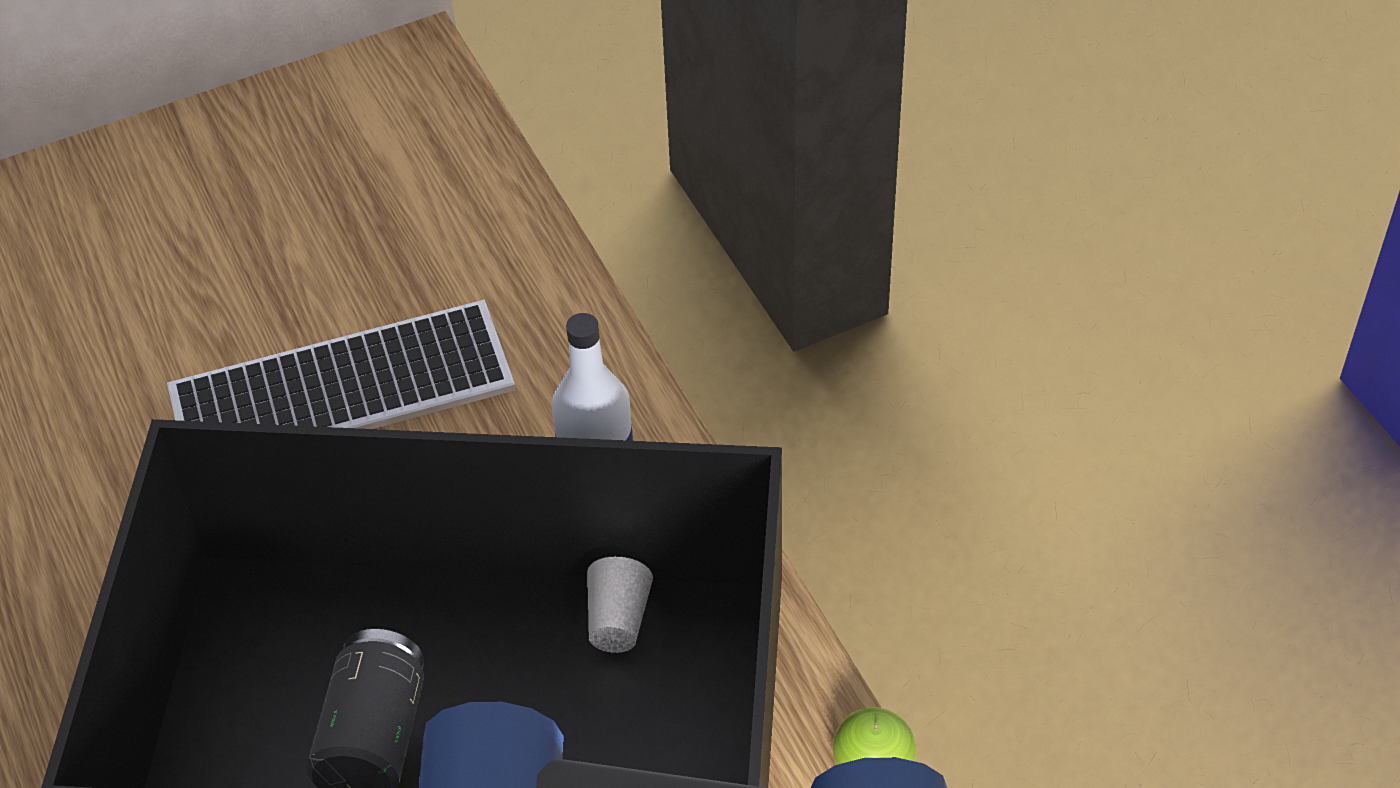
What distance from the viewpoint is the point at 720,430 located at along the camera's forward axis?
3281 millimetres

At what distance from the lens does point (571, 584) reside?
2.18 m

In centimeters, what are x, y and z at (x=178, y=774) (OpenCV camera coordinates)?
(-49.7, 36.3, 206.0)

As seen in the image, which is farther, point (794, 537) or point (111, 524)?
point (794, 537)

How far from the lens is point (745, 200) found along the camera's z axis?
10.872 ft

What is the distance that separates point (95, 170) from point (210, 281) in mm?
245

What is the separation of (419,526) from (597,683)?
0.24m

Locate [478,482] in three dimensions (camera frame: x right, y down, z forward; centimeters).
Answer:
(-21.3, 8.5, 207.7)

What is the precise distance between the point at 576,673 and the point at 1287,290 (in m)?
1.74

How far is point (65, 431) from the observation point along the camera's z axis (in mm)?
2330

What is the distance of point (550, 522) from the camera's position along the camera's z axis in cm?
212.0

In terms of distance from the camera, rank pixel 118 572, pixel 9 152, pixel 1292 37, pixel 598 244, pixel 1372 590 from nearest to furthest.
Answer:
pixel 118 572
pixel 9 152
pixel 1372 590
pixel 598 244
pixel 1292 37

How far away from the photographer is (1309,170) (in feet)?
11.78

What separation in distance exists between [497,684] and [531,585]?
119 millimetres

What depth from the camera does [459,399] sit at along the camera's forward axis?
2327 millimetres

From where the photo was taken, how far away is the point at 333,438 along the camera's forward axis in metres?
2.04

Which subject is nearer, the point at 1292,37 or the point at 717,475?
the point at 717,475
